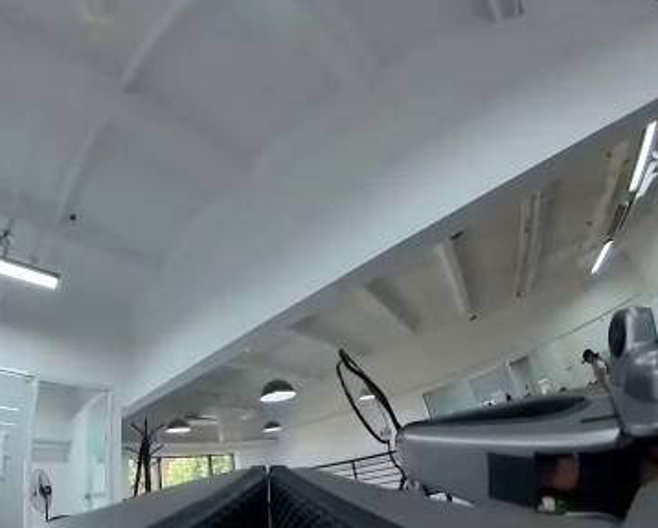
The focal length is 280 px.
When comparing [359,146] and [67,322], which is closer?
[359,146]

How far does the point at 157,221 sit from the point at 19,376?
7.529 ft

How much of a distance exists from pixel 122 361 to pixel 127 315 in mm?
731

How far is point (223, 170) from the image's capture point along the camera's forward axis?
2.569 meters

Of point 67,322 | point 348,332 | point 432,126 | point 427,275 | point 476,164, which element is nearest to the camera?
point 476,164

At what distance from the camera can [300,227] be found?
78.59 inches

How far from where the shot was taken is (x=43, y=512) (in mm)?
1631

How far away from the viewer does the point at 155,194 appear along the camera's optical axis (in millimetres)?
2425

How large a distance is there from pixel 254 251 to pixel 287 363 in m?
4.317

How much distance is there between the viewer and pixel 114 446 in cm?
202.3

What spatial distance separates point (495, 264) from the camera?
4838 millimetres

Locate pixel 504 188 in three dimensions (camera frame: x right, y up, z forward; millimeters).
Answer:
(904, 413, 1405)

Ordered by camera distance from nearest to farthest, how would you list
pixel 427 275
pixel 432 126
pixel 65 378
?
1. pixel 432 126
2. pixel 65 378
3. pixel 427 275

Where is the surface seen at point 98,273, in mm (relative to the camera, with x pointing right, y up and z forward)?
(-2749, 30, 2649)

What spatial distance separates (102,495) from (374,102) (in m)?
4.809

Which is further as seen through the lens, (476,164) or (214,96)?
(214,96)

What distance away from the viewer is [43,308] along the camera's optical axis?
2175mm

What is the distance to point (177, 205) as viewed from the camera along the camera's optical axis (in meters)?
2.619

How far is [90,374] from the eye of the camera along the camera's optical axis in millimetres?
2291

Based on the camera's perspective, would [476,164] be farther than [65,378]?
No

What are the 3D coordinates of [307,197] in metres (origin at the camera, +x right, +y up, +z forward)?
(-0.146, 0.491, 2.088)

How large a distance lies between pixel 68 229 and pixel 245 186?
1.943 meters

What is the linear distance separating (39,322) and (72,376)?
77.7 centimetres
